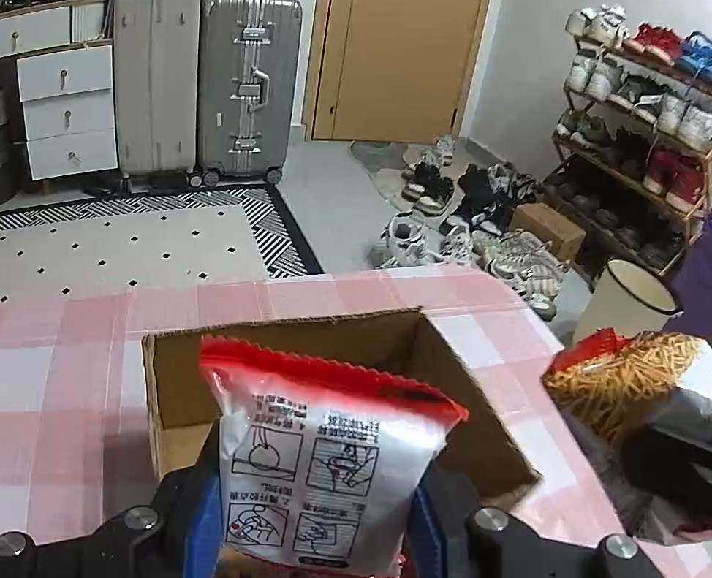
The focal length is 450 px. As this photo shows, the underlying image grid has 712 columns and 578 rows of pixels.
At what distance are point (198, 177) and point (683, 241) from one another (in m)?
2.29

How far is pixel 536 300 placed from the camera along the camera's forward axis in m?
1.70

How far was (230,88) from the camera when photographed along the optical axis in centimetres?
176.9

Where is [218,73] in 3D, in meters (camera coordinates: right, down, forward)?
(-0.566, -0.932, 1.704)

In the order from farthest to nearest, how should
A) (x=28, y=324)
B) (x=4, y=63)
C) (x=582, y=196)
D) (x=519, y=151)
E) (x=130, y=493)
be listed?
(x=519, y=151)
(x=582, y=196)
(x=4, y=63)
(x=28, y=324)
(x=130, y=493)

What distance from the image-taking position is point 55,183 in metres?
1.91

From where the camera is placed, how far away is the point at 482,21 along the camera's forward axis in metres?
2.80

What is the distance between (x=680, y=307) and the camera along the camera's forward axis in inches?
53.00

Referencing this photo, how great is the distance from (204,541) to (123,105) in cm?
202.3

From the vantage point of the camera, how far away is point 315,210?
210.5cm

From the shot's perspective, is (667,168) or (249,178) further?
(249,178)

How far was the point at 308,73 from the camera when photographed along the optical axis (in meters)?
2.58

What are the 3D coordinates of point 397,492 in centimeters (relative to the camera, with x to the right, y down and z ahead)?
(1.0, 4.8, 9.8)

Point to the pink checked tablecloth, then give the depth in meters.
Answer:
(29,429), 0.361 meters

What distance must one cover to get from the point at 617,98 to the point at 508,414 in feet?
6.34

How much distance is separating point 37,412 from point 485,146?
3.46m

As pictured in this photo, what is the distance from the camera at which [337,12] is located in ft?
7.82

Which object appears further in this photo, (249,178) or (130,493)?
(249,178)

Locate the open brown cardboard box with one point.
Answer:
[464, 399]
